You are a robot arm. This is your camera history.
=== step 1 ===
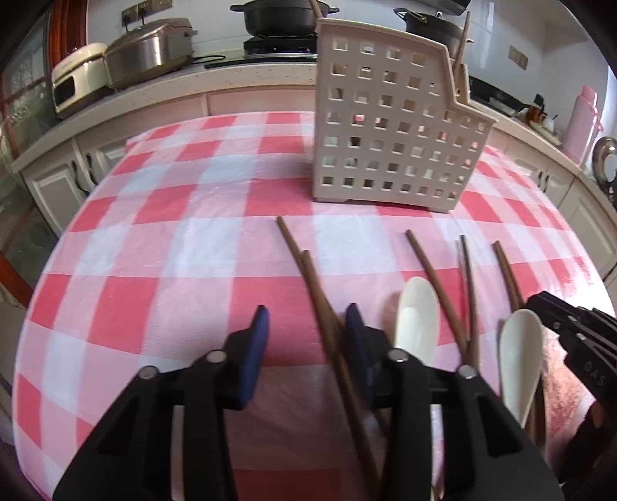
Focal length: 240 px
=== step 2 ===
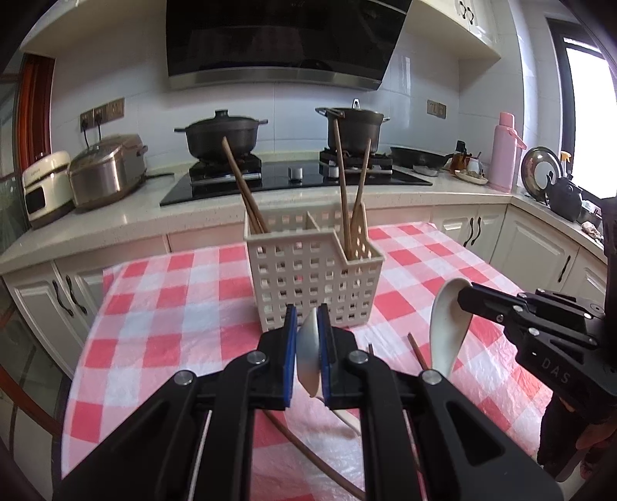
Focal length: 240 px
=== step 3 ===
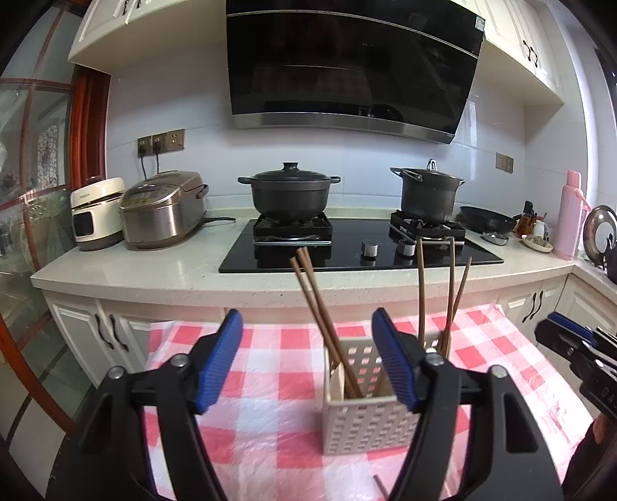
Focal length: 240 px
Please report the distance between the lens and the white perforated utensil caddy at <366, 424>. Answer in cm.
18 cm

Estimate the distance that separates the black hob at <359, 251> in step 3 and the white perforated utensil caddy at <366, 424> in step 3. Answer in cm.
47 cm

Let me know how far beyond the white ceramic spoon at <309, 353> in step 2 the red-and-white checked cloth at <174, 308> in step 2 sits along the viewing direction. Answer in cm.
21 cm

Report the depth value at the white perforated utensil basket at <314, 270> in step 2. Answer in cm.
24 cm

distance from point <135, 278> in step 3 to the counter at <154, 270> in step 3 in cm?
6 cm

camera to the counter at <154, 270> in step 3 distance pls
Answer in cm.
49 cm

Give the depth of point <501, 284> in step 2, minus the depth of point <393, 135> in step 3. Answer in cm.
-52 cm

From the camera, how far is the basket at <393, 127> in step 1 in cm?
15 cm

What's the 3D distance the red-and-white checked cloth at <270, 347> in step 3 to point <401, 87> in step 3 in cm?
91 cm

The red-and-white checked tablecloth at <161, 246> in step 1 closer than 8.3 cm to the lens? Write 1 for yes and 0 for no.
0

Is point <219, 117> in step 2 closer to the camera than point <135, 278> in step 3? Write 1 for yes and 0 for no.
0

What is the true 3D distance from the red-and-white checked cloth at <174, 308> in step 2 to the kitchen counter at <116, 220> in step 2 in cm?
30 cm

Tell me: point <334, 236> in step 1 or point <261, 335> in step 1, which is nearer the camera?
point <261, 335> in step 1

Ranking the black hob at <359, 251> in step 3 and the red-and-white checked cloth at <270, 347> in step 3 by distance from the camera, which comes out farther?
the black hob

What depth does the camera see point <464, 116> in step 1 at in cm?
13 cm

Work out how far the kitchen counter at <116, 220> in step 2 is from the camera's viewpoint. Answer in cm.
42 cm

